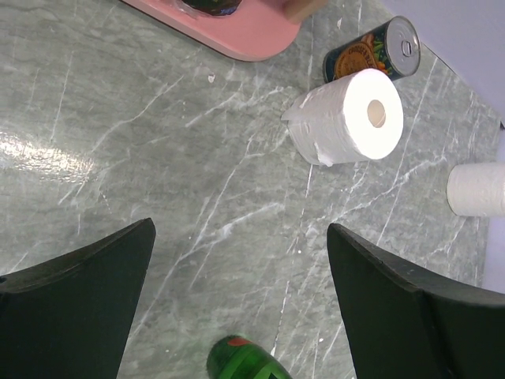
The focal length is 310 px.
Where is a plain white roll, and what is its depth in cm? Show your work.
Location: (476, 185)
Edge pixels: (475, 163), (475, 215)
Size in the image = 215 − 163 = 52 px
Real size ≈ 10.7 cm
Distance = focal length × real size / size in the image = 310 × 10.7 / 52 = 63.8 cm
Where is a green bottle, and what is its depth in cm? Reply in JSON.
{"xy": [235, 358], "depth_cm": 32.9}
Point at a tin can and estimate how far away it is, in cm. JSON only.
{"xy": [388, 49], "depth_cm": 37.3}
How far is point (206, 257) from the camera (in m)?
0.364
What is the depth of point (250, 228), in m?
0.395
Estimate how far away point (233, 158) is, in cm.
38.3
